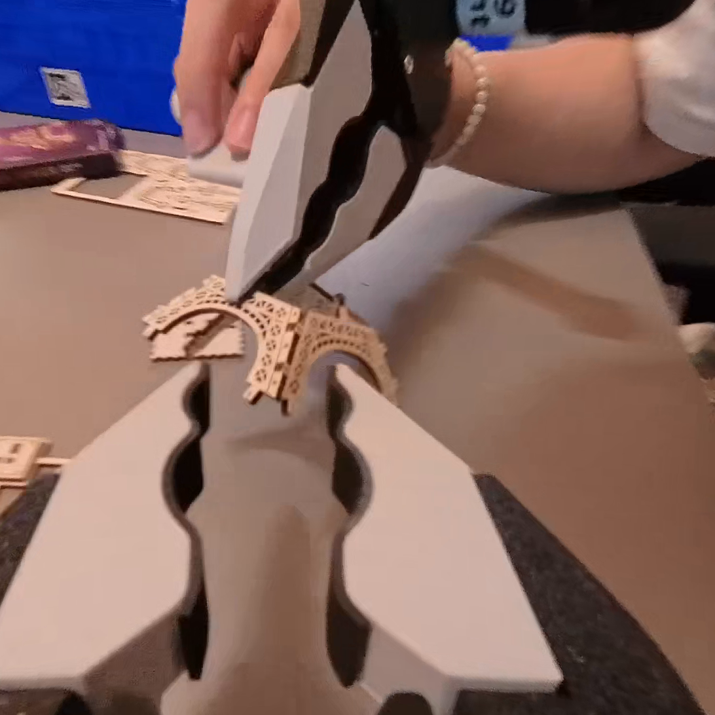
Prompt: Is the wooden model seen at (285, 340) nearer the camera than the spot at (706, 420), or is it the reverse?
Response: wooden model seen at (285, 340)

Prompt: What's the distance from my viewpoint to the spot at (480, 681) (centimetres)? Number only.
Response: 6.2

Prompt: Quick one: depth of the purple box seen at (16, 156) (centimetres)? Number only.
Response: 39.5

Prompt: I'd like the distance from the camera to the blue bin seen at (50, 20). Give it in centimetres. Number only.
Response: 44.8

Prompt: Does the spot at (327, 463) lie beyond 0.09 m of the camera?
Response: yes

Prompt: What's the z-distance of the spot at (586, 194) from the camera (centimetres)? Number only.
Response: 44.9

